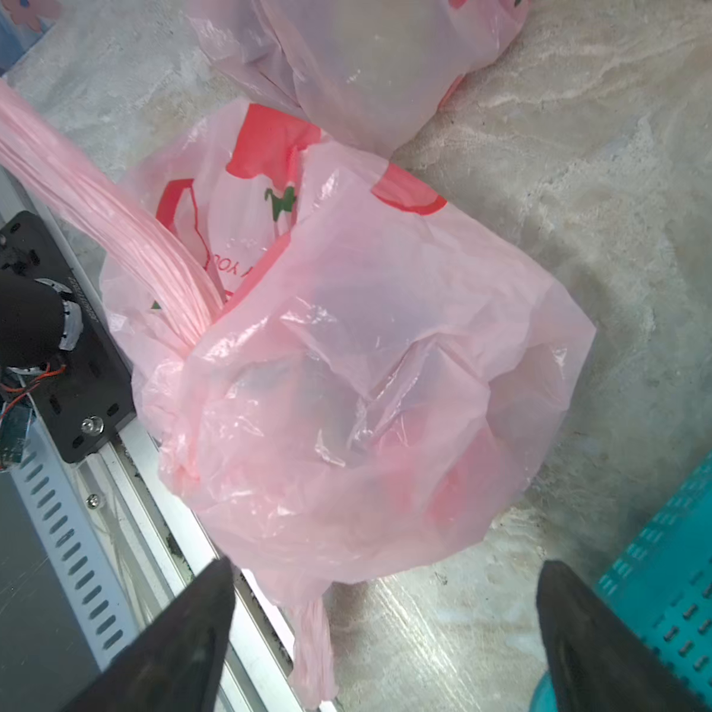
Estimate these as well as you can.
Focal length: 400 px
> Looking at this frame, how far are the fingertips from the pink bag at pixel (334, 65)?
The gap is 26.1 centimetres.
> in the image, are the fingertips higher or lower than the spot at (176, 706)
The fingertips are higher in the image.
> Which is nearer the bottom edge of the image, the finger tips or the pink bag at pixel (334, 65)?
The finger tips are nearer the bottom of the image than the pink bag at pixel (334, 65).
